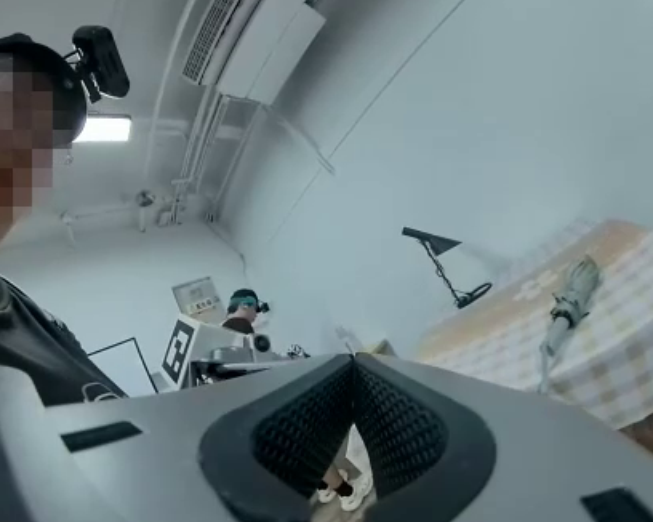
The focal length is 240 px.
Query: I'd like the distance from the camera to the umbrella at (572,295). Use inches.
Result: 14.5 inches
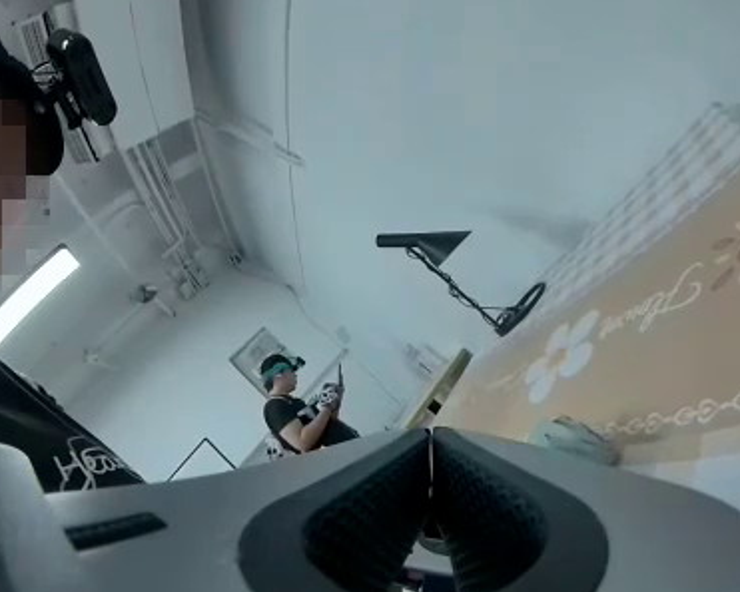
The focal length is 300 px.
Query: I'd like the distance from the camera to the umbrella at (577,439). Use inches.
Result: 7.2 inches
